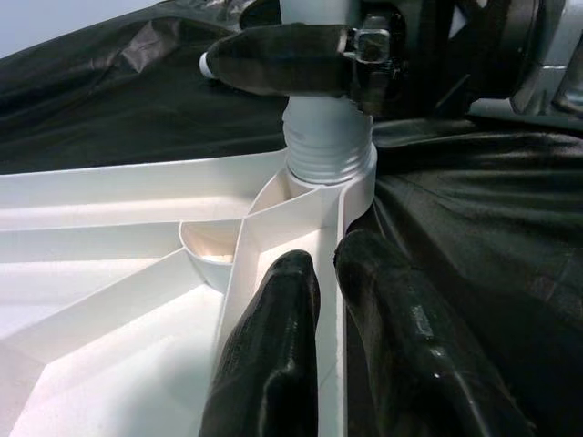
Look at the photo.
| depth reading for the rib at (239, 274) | 17.2 centimeters. |
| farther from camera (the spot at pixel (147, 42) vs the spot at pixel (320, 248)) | The spot at pixel (147, 42). |
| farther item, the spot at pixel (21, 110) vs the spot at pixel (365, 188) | The spot at pixel (21, 110). |
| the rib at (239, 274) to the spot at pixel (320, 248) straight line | 4.3 centimeters. |
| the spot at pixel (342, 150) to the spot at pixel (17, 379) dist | 18.4 centimeters. |
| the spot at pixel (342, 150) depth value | 18.3 centimeters. |
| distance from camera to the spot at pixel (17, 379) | 16.5 centimeters. |
